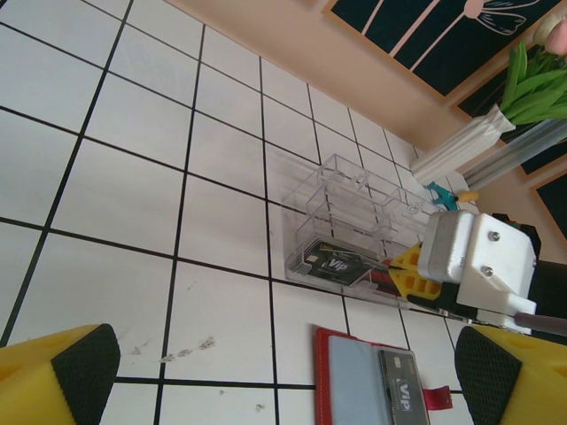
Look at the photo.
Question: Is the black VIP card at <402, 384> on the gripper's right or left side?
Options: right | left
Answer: right

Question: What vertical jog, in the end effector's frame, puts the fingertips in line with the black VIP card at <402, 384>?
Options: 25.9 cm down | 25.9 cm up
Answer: 25.9 cm down

